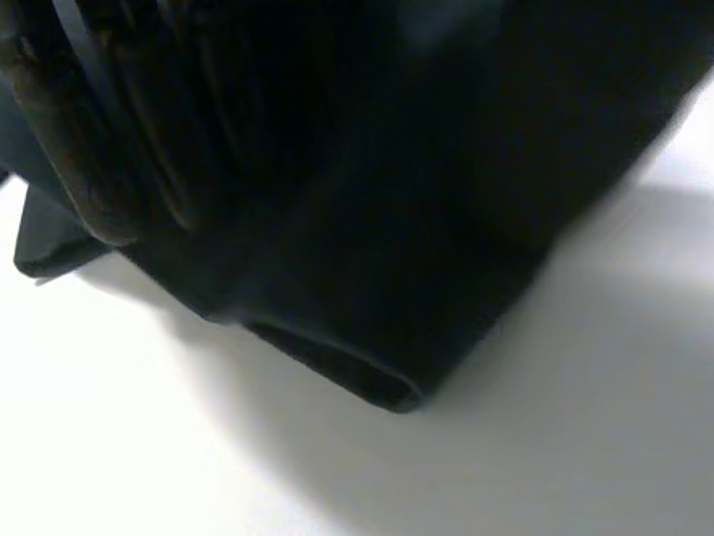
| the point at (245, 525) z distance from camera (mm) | 131 |
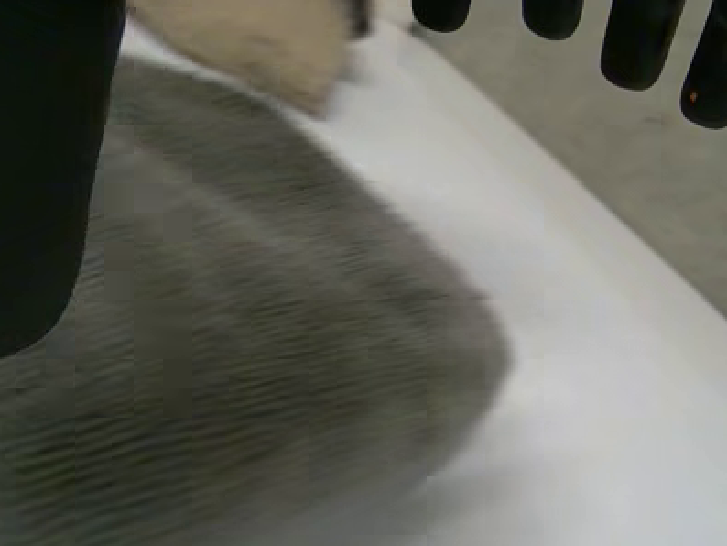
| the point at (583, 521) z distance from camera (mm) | 276 |
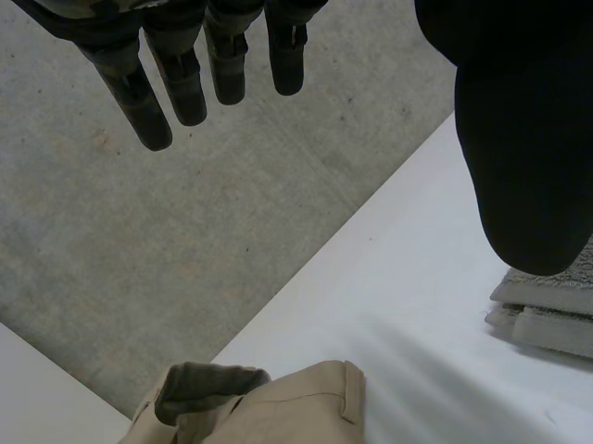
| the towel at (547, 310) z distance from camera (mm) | 213 |
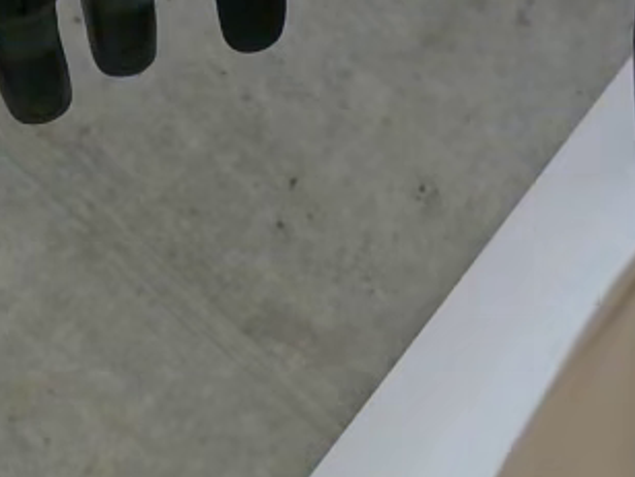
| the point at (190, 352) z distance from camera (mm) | 641 |
